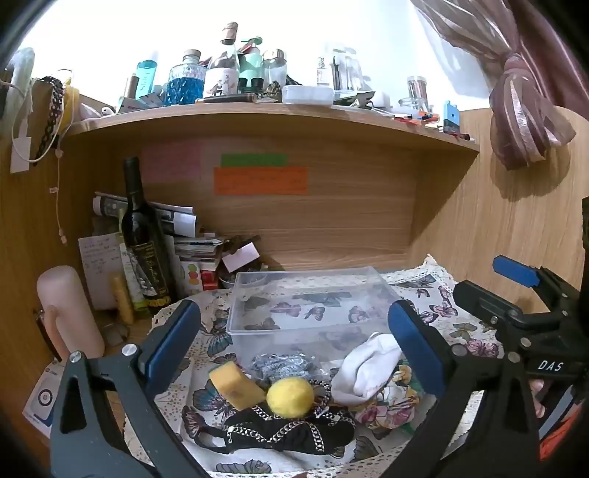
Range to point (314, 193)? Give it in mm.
That's 500 mm.
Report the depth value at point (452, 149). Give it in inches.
The depth is 14.3 in.
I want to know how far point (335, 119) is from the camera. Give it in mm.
It's roughly 263 mm from the lens.
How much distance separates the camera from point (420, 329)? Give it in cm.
7.6 cm from the camera.
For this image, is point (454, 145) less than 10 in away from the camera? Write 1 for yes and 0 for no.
0
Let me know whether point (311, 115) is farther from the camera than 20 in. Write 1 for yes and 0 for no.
0
